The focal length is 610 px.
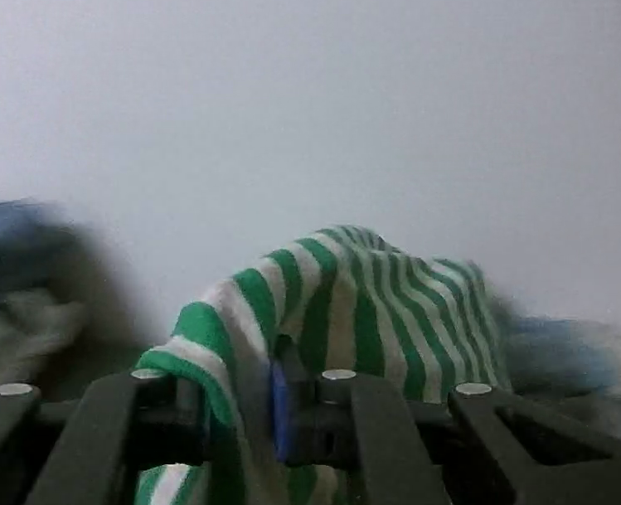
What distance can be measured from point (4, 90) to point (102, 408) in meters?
0.567

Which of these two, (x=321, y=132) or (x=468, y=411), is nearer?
(x=468, y=411)

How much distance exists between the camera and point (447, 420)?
0.093 metres

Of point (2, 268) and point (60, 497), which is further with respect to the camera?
point (2, 268)

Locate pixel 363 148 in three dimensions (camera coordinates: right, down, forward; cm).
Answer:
(4.3, -8.3, 48.8)

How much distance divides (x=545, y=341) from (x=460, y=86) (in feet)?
0.696

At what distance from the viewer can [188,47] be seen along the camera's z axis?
0.485m

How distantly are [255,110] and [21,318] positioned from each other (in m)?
0.294

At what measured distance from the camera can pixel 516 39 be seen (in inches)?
16.49

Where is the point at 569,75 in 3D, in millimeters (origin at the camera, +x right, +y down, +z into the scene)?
(196, -126, 420)

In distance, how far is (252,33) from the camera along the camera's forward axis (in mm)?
467

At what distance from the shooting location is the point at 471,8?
41.7 cm

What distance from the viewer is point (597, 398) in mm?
424

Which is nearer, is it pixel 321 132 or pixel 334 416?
pixel 334 416

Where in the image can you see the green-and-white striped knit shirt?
[355, 312]

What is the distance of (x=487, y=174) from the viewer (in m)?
0.472

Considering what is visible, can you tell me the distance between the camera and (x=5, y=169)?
1.942ft

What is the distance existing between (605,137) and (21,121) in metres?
0.535
